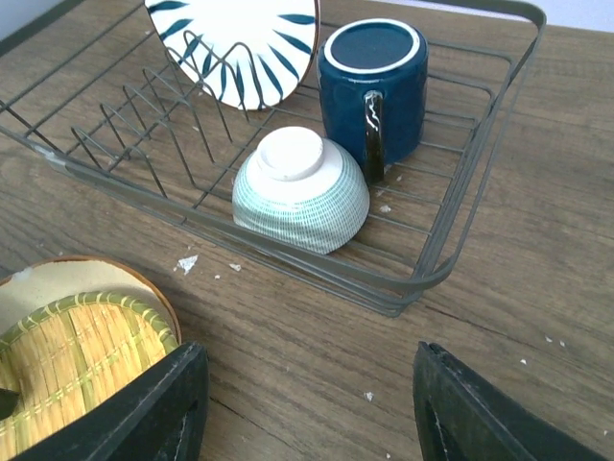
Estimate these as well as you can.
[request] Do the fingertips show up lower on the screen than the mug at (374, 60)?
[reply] yep
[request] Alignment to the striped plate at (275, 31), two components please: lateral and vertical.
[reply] left: 3.3 cm, up: 9.3 cm
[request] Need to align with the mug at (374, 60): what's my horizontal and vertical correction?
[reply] right: 4.5 cm, up: 6.9 cm
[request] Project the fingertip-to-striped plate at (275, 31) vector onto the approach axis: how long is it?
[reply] 31.8 cm
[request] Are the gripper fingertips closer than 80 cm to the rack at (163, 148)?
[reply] yep
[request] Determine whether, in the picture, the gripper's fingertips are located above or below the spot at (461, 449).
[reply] above
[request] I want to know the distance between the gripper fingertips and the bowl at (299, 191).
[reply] 17.6 cm
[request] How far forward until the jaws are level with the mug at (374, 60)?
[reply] 22.3 cm
